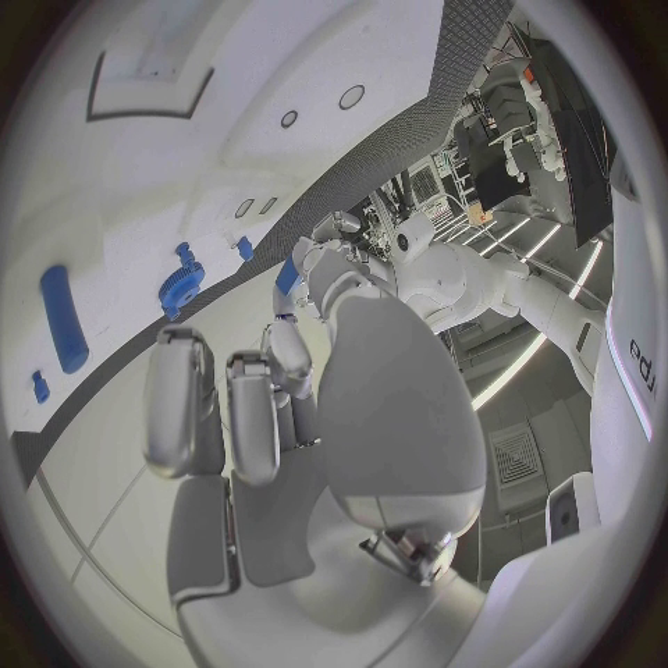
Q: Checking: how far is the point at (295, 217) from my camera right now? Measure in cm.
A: Maybe 31.5cm.
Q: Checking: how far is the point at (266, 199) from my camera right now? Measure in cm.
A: Maybe 16.7cm.
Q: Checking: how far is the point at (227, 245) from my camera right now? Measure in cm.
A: Maybe 20.0cm.
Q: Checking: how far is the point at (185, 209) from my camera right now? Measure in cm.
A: Maybe 9.9cm.
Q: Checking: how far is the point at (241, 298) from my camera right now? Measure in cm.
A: Maybe 99.5cm.
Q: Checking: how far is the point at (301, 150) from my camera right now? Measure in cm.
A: Maybe 12.5cm.
